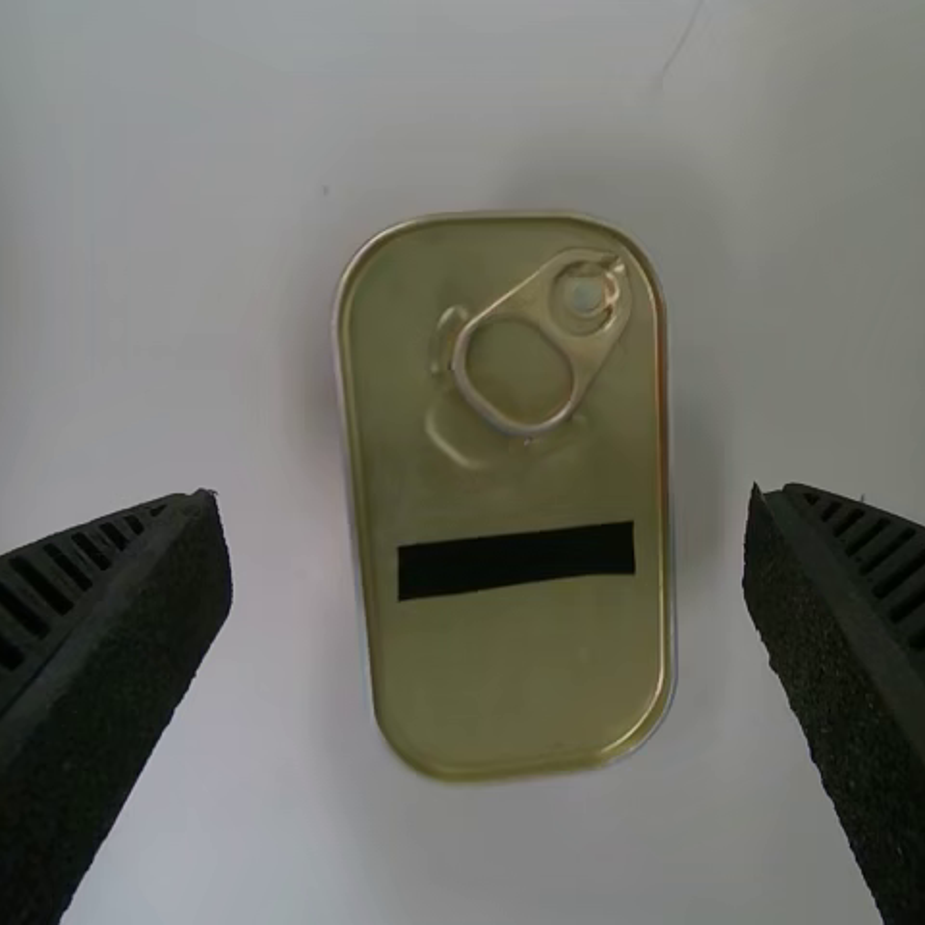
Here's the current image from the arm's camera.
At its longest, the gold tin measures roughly 9.9 cm.
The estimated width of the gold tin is 5.5 cm.
